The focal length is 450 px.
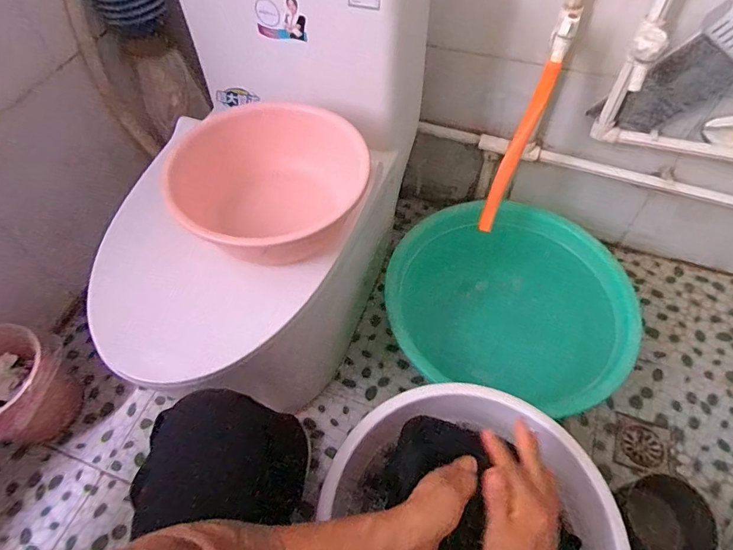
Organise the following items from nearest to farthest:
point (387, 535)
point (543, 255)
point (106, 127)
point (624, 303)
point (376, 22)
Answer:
point (387, 535) < point (376, 22) < point (624, 303) < point (543, 255) < point (106, 127)

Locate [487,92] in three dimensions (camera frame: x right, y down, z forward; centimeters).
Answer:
(26.0, -38.9, 96.1)

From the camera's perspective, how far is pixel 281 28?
685 mm

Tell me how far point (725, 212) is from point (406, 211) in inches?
27.99

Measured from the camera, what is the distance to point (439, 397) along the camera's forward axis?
1.962ft

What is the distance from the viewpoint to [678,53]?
0.730 m

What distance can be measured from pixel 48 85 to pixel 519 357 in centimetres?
114.9

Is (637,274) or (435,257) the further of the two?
(637,274)

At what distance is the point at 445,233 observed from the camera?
948 millimetres

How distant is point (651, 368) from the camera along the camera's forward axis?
987 mm

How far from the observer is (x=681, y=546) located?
0.782 m

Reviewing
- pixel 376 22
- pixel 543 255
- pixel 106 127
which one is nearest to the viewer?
pixel 376 22

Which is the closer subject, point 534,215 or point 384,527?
point 384,527

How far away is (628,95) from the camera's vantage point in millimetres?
821

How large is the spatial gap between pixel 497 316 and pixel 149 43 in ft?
3.195

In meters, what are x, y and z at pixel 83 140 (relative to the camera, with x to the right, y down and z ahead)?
(-0.706, -0.336, 1.121)

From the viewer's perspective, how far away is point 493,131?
1.002 meters

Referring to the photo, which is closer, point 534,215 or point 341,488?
point 341,488

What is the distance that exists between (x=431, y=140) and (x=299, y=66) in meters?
0.502

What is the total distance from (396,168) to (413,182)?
1.157ft

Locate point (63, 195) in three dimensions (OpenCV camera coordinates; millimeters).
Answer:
(-784, -206, 1162)

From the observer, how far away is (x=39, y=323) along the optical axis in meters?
1.183

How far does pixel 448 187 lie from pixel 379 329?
43.5cm
